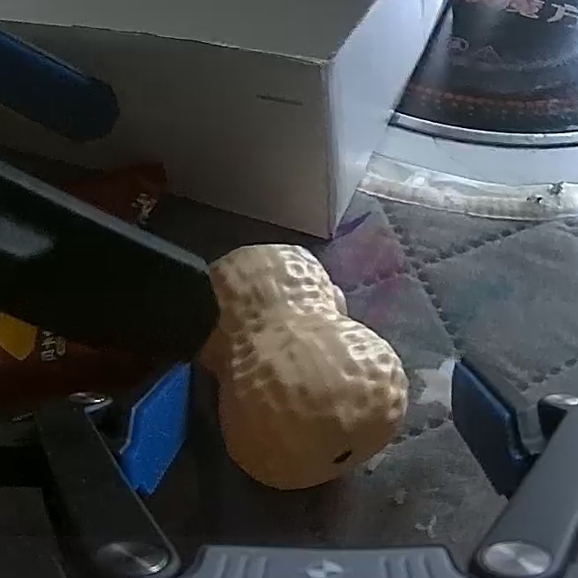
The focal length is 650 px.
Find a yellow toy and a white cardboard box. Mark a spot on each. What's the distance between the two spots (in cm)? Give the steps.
Yellow toy: at (311, 400), depth ≈ 12.6 cm
White cardboard box: at (258, 0), depth ≈ 31.9 cm
Difference across the image ≈ 14.7 cm
Depth difference = 31.9 − 12.6 = 19.3 cm
Total distance = √(difference across the image² + depth difference²) = √(14.7² + 19.3²) = 24.3 cm
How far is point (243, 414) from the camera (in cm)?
13.0
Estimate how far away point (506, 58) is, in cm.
28.5
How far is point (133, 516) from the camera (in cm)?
6.2
